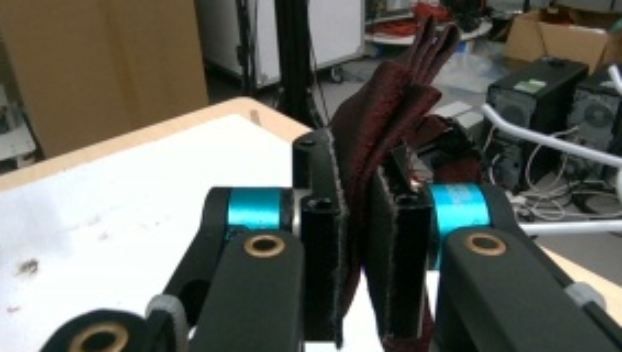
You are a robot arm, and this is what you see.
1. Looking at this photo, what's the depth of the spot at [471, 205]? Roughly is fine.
The spot at [471, 205] sits about 89 millimetres away.
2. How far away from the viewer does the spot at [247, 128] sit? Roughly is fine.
About 701 millimetres.
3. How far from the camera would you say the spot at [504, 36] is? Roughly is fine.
Estimated at 3079 millimetres.
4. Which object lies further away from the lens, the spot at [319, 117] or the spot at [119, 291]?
My answer is the spot at [319, 117].
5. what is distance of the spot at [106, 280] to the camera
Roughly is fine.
Maybe 440 millimetres.
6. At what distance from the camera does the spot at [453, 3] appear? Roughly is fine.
About 3158 millimetres.
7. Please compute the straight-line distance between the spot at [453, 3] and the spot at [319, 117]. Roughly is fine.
I'd say 2018 millimetres.
